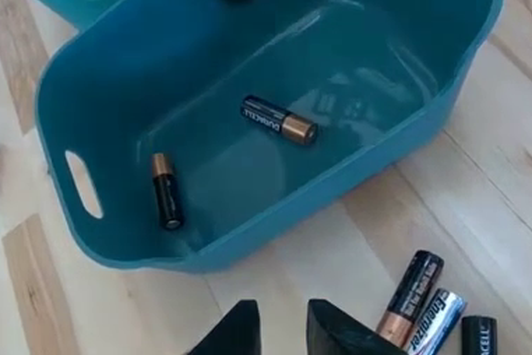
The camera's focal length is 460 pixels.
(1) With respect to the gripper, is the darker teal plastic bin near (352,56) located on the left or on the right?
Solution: Right
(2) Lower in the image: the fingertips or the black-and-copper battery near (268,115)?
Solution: The fingertips
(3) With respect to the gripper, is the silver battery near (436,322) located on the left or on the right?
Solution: Right
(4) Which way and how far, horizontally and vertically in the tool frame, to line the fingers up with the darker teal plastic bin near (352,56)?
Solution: 5.7 cm right and 6.6 cm up
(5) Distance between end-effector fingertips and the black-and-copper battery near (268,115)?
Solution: ~18.5 cm
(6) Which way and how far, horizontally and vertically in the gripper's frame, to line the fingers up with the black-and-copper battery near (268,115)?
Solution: 0.8 cm right and 3.3 cm up
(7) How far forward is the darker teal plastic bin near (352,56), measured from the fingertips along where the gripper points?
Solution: ~19.5 cm
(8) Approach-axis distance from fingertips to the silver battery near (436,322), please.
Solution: ~8.3 cm
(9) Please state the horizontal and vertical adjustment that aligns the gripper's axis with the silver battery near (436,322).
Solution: 7.9 cm right and 4.9 cm down
